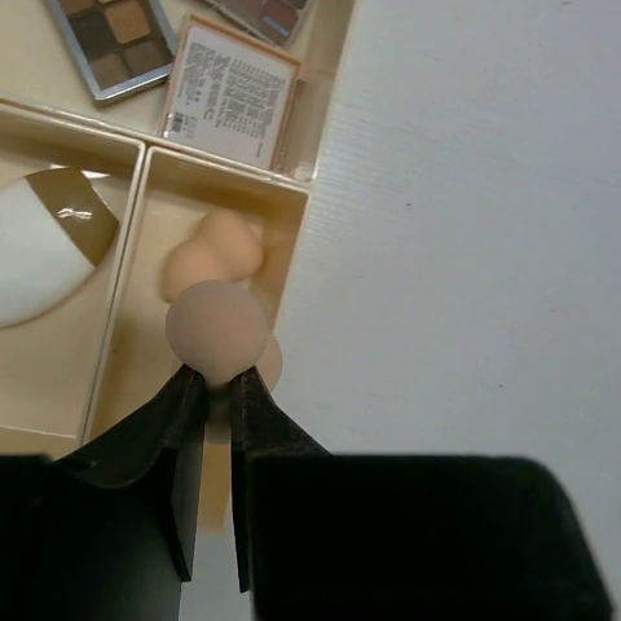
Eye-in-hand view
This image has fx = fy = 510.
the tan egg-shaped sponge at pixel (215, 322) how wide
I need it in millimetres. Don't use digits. twenty-six millimetres
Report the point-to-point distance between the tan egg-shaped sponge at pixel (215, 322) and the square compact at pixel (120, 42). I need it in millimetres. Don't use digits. two hundred one millimetres
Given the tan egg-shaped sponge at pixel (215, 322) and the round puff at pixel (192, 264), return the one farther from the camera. the round puff
